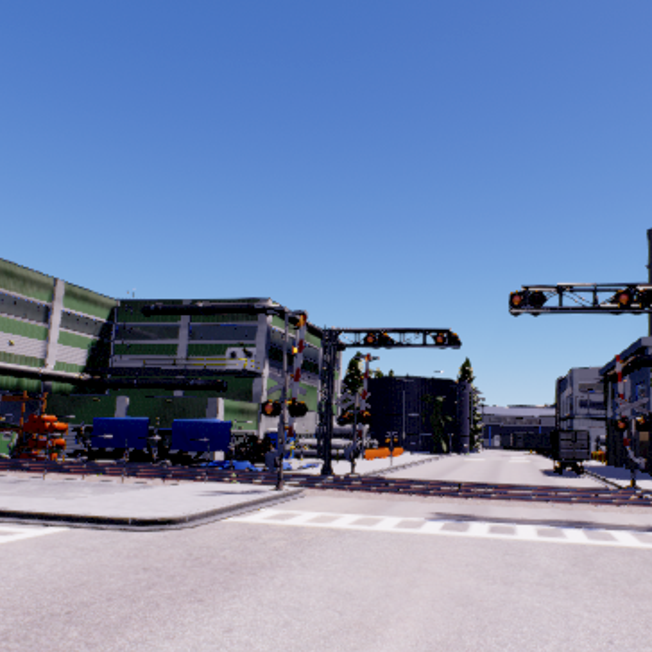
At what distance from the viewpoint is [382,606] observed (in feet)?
29.4

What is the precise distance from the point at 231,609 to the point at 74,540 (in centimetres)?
722

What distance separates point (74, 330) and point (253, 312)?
1603cm

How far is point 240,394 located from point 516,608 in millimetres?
47365

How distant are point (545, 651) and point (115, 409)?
46771 mm

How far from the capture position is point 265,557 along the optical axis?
1251 centimetres

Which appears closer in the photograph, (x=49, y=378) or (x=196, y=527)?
(x=196, y=527)

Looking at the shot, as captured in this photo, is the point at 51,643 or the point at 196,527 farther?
the point at 196,527

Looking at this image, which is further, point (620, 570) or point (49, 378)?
point (49, 378)

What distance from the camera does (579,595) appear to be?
9.49 meters

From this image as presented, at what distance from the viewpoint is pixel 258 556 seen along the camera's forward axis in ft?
41.6

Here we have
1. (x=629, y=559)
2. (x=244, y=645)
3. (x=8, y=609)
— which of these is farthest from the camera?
(x=629, y=559)

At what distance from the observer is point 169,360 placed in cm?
5793

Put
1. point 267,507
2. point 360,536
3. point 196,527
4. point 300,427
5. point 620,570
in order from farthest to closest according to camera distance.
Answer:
point 300,427 → point 267,507 → point 196,527 → point 360,536 → point 620,570

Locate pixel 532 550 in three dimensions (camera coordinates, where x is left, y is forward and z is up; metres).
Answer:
(-5.15, 13.41, -5.62)

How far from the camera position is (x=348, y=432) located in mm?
64164

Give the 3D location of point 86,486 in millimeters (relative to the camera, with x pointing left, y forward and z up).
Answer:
(10438, 26911, -7287)

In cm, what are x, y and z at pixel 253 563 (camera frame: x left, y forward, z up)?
(144, 1199, -498)

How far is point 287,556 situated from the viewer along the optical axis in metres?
12.7

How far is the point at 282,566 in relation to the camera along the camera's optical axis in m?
11.7

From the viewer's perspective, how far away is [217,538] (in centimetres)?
1479

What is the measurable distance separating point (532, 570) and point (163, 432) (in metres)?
38.7

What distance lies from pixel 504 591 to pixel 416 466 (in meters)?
42.3
